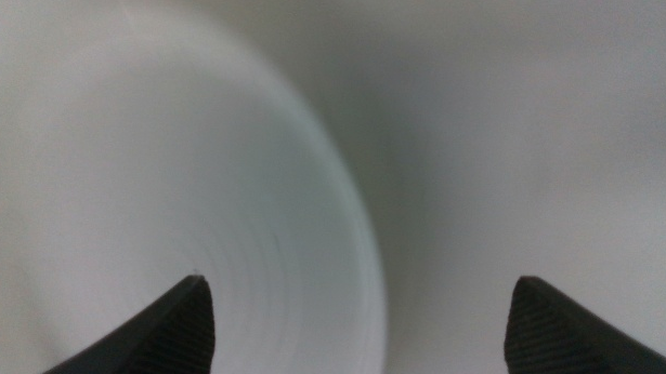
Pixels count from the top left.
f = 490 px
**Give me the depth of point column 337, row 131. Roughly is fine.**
0.15 metres

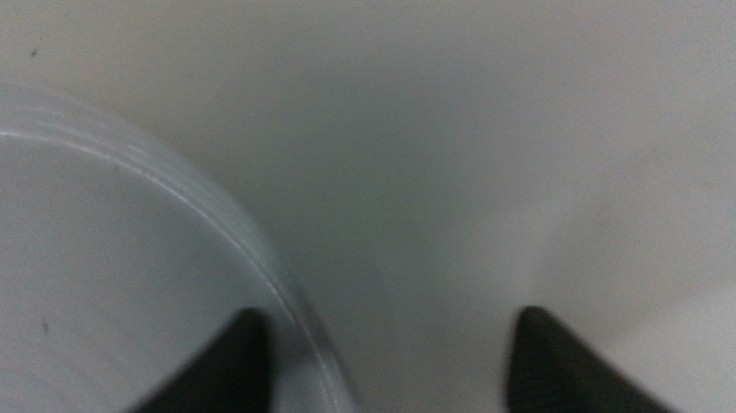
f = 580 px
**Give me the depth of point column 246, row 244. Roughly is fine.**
0.13 metres

